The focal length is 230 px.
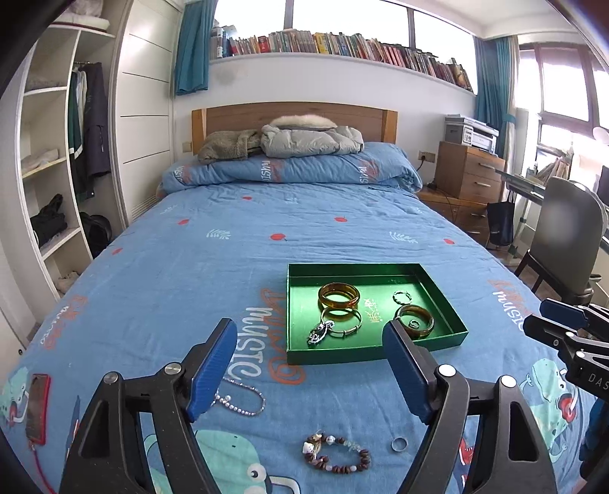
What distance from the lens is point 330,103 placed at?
1.417m

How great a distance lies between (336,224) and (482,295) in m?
0.488

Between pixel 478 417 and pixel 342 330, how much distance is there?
26.5cm

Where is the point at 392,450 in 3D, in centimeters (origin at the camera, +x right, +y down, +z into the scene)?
(9.7, 22.6, 19.5)

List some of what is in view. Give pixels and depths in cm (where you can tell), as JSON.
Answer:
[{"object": "plain ring", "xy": [398, 443]}, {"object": "twisted silver ring", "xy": [401, 297]}, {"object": "amber bangle", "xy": [339, 296]}, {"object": "green tray", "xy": [301, 357], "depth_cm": 29.7}, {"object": "darker bangle", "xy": [414, 326]}, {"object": "silver chain", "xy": [238, 401]}]

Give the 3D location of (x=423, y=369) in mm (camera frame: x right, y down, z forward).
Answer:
(44, 43, 76)

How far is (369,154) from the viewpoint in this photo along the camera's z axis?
1278 mm

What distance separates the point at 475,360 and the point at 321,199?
82.5cm

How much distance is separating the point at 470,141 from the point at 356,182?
3.604 ft

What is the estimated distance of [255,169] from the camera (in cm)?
117.5

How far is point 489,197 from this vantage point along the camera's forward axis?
4.815 ft

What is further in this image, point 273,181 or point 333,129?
point 333,129

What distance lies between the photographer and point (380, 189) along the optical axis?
1224 mm

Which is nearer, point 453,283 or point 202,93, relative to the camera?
point 453,283

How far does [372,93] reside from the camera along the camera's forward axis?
141.5cm

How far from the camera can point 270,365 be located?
0.302 metres

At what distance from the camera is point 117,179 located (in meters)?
0.956

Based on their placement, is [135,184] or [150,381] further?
[135,184]
